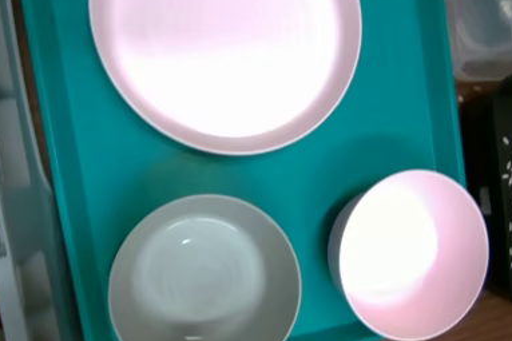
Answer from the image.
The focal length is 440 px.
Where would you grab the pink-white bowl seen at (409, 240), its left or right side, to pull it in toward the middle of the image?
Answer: left
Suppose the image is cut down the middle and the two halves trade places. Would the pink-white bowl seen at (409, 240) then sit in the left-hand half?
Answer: yes
